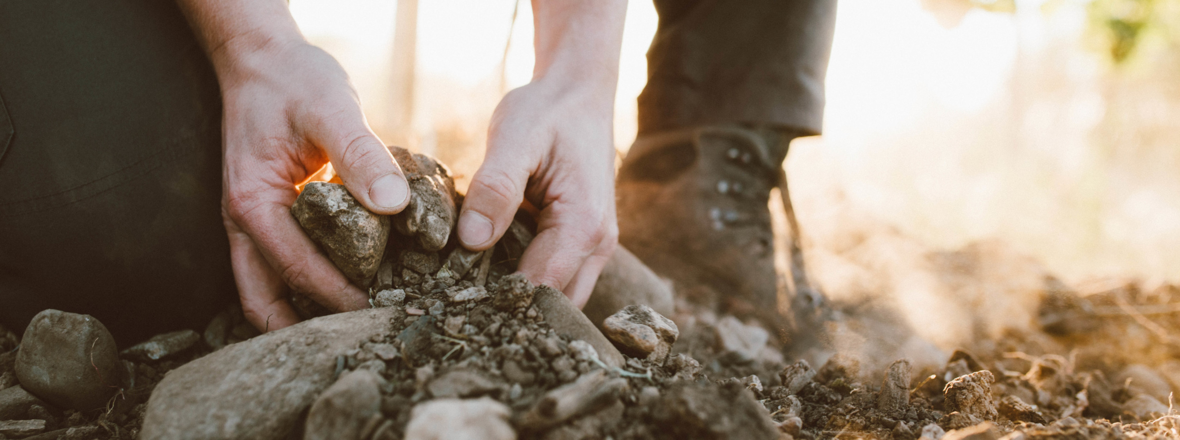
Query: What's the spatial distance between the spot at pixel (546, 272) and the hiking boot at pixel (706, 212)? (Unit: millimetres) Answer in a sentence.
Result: A straight line from the spot at pixel (546, 272) to the hiking boot at pixel (706, 212) would be 213 millimetres long.
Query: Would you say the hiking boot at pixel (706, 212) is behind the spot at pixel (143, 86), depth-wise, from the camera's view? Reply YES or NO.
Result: YES
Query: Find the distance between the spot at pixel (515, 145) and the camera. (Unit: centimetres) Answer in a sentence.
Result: Seen from the camera, the spot at pixel (515, 145) lies at a depth of 29.7 centimetres.
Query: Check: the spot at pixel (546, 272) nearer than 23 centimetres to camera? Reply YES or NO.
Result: NO
